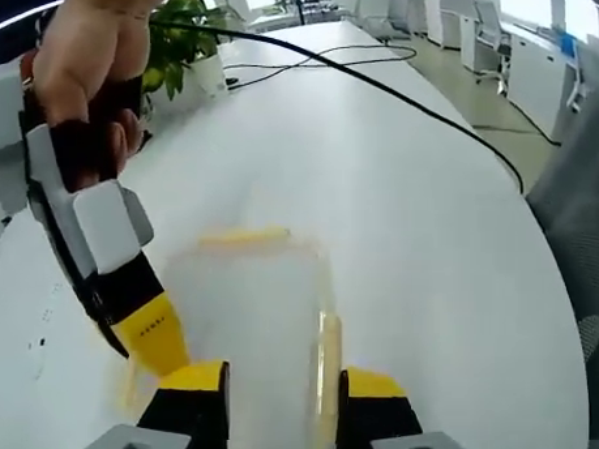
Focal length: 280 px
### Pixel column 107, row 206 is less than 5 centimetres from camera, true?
No.

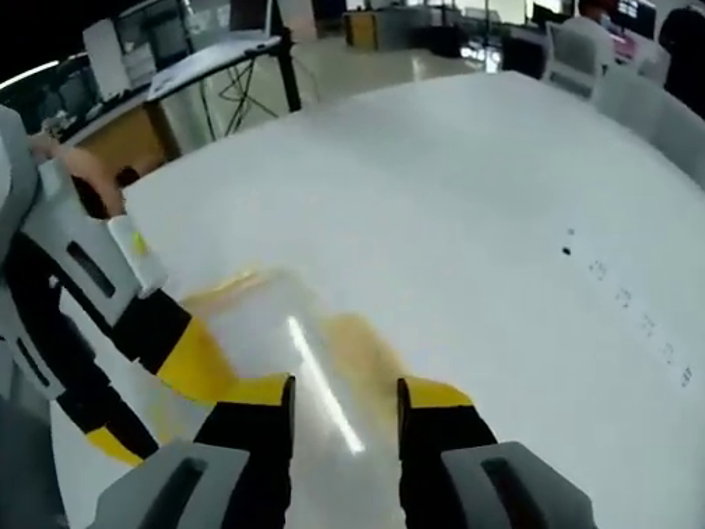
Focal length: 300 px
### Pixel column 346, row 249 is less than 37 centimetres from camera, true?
Yes.

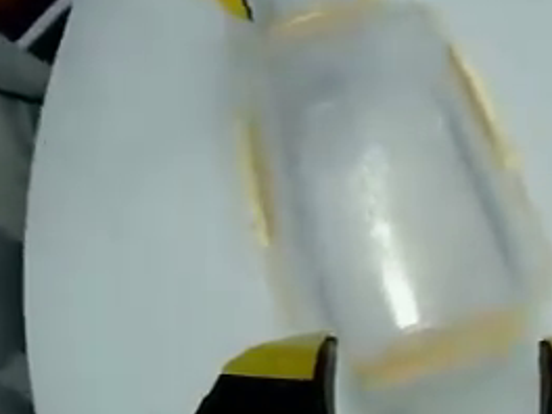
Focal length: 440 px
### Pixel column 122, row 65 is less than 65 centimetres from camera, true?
Yes.

